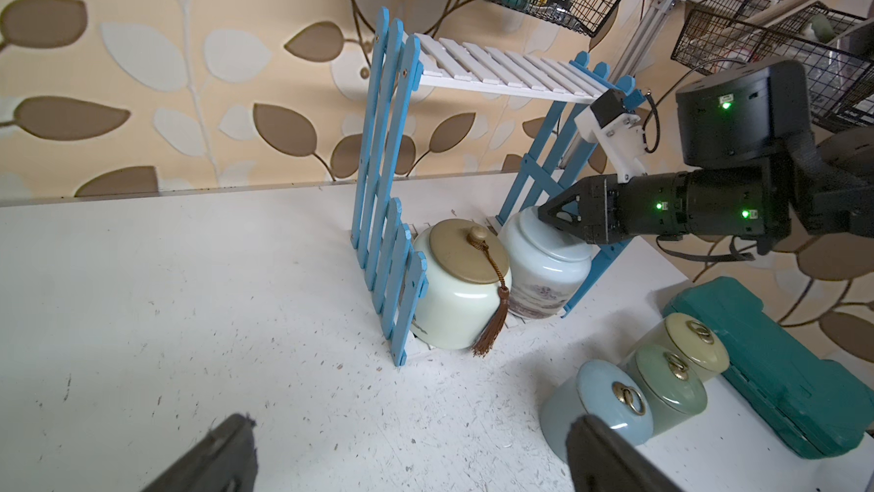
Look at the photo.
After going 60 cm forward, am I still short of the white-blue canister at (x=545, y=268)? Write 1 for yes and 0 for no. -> 0
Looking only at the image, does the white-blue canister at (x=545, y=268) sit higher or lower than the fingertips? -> higher
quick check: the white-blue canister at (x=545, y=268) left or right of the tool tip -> right
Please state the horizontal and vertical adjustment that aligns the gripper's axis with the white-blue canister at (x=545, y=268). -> 15.9 cm to the right; 11.6 cm down
